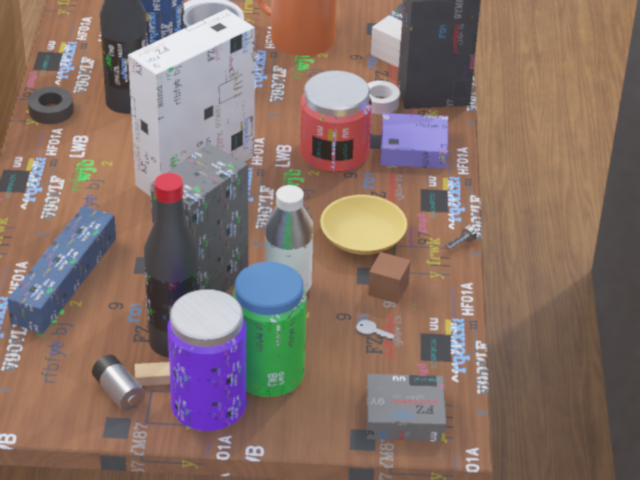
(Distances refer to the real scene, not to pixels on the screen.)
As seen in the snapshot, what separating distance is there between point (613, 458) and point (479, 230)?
858 mm

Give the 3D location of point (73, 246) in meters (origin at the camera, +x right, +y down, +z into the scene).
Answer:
(-0.290, 0.008, 2.032)

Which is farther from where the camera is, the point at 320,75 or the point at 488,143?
the point at 488,143

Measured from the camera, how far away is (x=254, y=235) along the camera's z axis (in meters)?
2.117

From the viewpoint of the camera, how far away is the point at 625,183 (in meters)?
2.862

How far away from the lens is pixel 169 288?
1.882 meters

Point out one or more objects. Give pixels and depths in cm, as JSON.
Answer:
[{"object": "box", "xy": [414, 140], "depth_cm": 222.6}, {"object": "bowl", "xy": [363, 224], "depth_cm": 213.2}]

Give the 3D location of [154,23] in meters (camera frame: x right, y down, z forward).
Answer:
(-0.222, -0.291, 2.322)

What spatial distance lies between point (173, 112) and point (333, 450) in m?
0.483

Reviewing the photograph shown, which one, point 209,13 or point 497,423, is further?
point 497,423

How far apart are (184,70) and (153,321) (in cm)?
32.2

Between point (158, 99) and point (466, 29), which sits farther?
point (466, 29)

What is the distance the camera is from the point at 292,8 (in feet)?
7.759

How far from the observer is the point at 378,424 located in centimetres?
184.8

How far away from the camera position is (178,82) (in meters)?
2.061

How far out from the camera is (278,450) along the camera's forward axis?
6.064 feet

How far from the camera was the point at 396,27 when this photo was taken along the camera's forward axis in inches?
94.14

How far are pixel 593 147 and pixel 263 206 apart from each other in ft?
4.876
